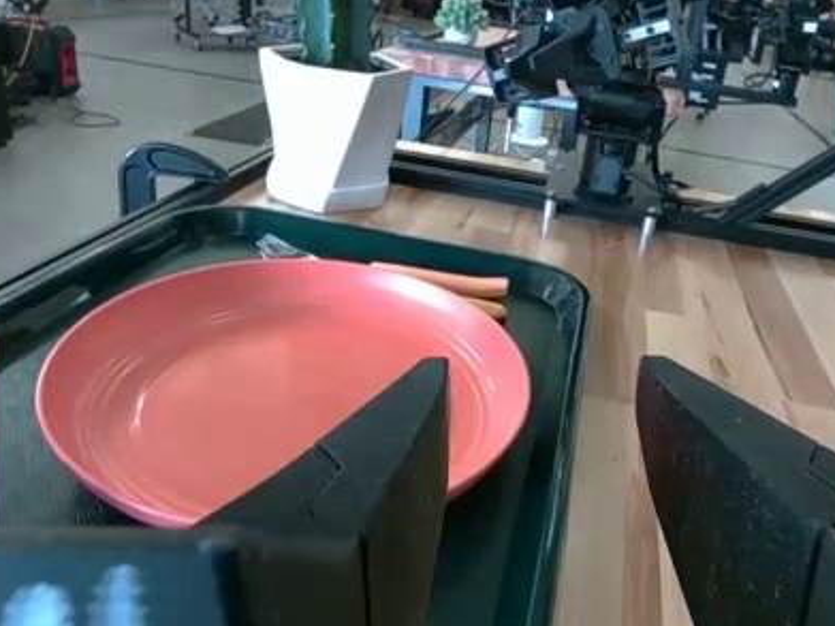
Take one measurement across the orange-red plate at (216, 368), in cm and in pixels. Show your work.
Actual span ≈ 24.2 cm
Edge pixels: (39, 415), (521, 358)
Apparent span = √((521 − 39)² + (415 − 358)²) = 485 px
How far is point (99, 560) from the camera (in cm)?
3.5
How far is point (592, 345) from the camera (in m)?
0.506
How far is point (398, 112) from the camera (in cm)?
67.4
